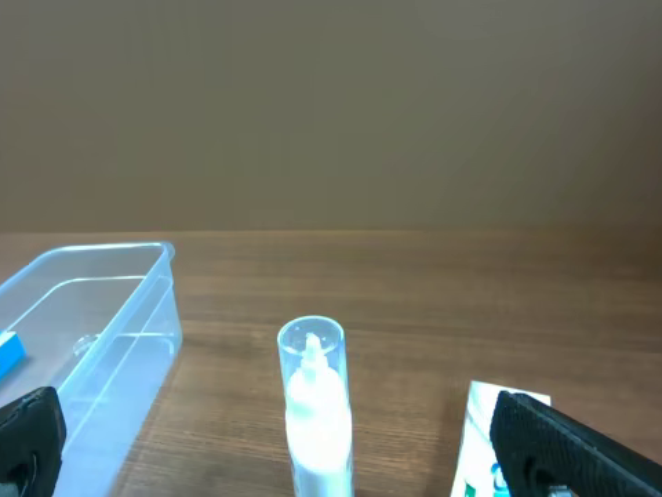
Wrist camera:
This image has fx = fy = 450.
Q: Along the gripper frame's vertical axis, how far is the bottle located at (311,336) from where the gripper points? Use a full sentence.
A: In the end effector's frame, the vertical correction needed to align with the bottle located at (311,336) is 0.044 m down.
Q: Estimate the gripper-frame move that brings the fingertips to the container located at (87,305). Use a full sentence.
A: The TCP reaches the container located at (87,305) after a tool-frame translation of 0.196 m left, 0.158 m down and 0.293 m forward.
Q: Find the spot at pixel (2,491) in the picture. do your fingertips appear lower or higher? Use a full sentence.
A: The fingertips are higher in the picture.
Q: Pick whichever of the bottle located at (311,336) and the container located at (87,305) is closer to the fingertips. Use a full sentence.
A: Checking the bottle against the container located at (87,305), the one nearer my gripper is the bottle.
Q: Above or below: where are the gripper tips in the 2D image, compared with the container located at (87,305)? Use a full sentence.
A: The gripper tips appear below the container located at (87,305) in the 2D image.
